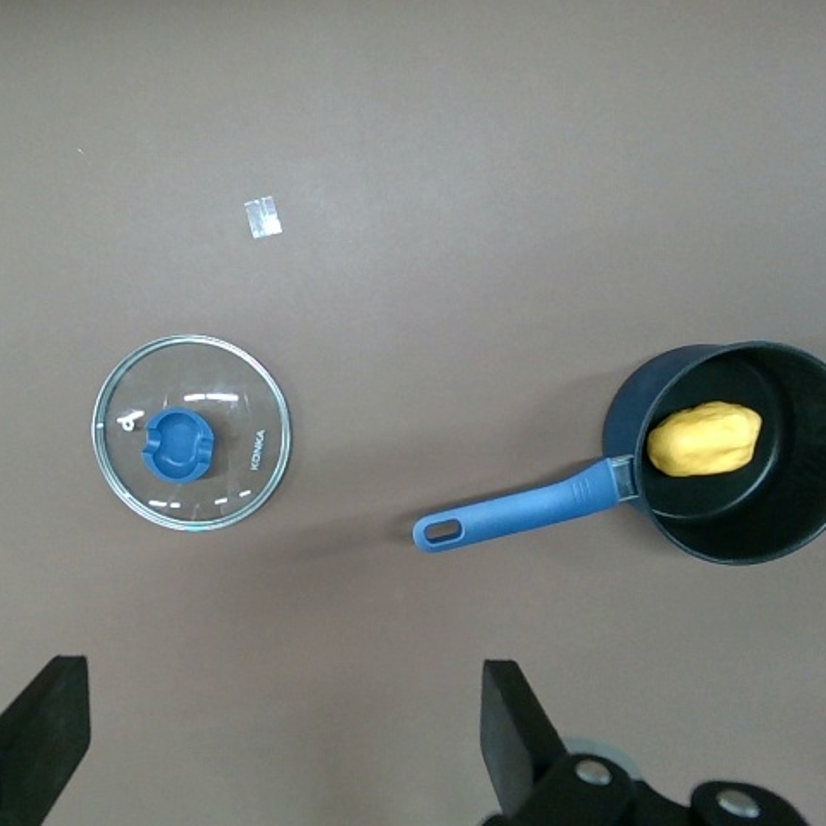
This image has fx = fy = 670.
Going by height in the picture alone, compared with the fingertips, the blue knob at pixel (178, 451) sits higher.
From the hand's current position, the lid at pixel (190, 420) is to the left.
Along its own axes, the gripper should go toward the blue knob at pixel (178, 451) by 11.3 centimeters to the left and 0.5 centimeters up.
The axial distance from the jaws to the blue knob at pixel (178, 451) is 37.2 centimeters.
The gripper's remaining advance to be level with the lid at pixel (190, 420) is 37.3 centimeters.
